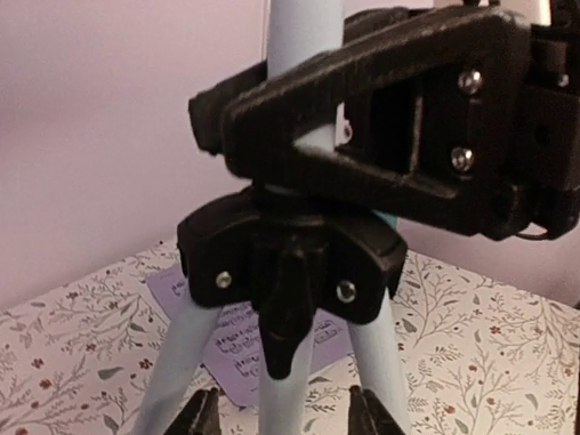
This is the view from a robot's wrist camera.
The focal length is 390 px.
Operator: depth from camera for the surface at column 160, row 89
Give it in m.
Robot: Approximately 0.612 meters.
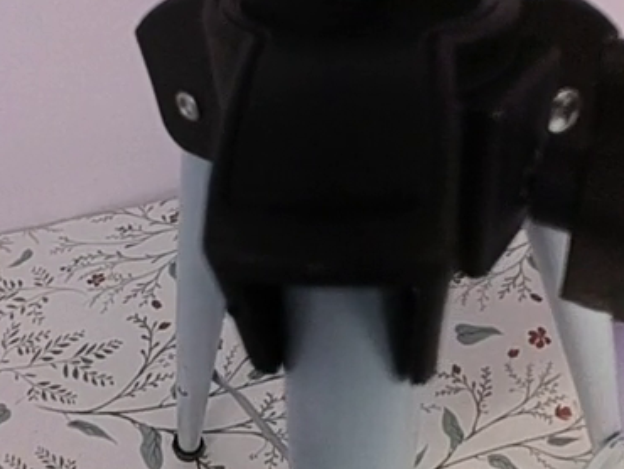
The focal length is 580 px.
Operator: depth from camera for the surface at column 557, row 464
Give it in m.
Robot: Approximately 0.306 meters.
